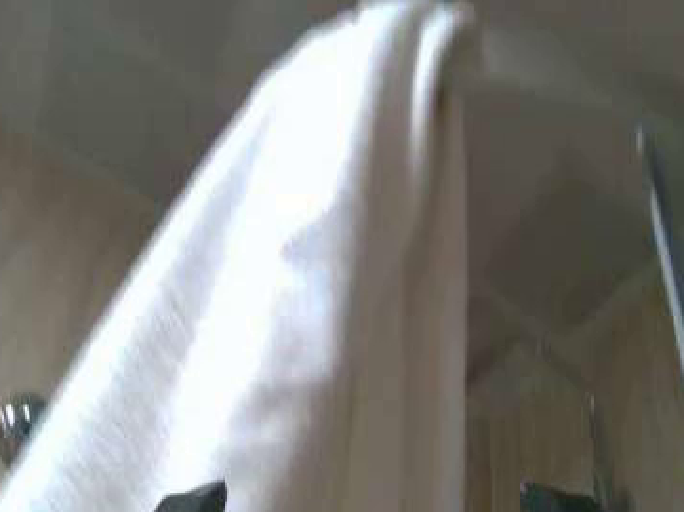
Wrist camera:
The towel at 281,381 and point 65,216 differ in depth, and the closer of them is the towel at 281,381.
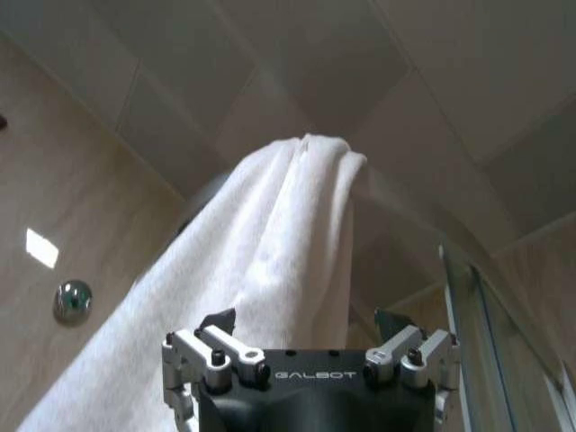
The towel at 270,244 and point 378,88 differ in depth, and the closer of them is the towel at 270,244.
